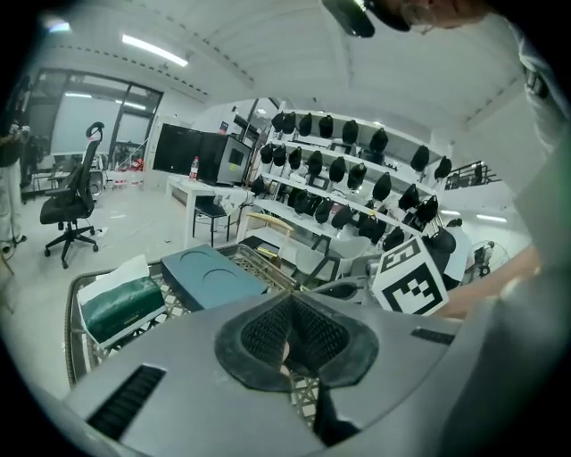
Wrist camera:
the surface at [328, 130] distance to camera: 3.7 feet
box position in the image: [215, 278]
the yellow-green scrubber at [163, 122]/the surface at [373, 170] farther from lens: not visible
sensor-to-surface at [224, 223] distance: 7.0 feet
